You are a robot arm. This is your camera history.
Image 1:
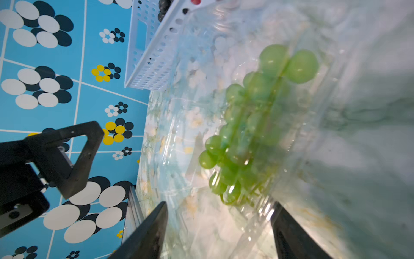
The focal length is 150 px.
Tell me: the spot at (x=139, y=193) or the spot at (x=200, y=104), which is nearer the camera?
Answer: The spot at (x=200, y=104).
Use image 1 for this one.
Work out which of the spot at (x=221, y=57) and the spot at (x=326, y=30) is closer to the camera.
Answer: The spot at (x=326, y=30).
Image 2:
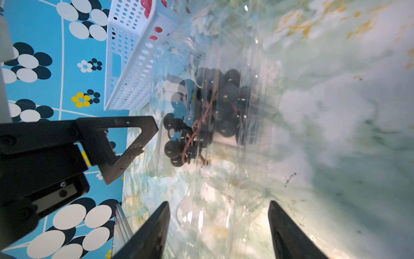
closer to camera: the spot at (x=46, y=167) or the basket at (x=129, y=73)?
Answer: The spot at (x=46, y=167).
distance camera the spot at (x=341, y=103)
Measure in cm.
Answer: 10.0 centimeters.
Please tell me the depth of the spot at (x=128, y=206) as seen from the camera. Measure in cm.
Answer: 43.9 centimeters.
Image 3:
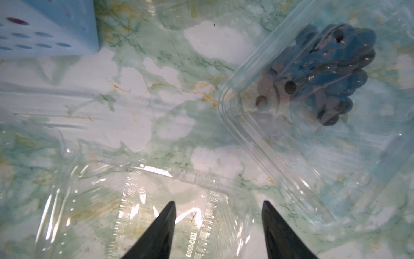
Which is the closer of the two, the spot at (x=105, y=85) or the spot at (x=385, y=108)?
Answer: The spot at (x=105, y=85).
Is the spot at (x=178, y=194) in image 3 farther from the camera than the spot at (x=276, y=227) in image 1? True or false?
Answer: True.
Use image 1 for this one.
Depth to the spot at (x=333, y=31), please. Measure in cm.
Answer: 10.4 centimeters.
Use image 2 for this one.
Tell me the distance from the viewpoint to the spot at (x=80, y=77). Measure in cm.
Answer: 46.3 centimeters.
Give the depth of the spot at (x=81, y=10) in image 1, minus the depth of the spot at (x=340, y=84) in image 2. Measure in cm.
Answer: 28.3 centimeters.
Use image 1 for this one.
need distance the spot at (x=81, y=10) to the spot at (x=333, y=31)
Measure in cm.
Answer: 56.9 centimeters.
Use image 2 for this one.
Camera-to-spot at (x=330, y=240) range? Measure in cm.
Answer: 9.9 centimeters.
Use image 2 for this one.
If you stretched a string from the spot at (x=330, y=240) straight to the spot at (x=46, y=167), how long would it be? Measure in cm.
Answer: 21.9 centimeters.
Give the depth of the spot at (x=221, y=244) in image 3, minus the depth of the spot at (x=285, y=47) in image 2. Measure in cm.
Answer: 3.2 centimeters.
